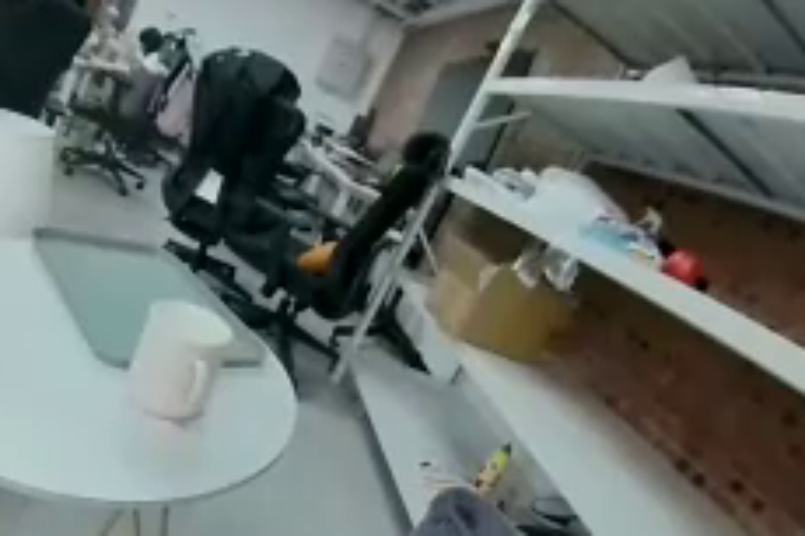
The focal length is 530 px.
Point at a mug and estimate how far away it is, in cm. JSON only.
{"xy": [176, 359], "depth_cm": 46.3}
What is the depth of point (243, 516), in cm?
133.9
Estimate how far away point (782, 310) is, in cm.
129.2
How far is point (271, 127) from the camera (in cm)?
209.0
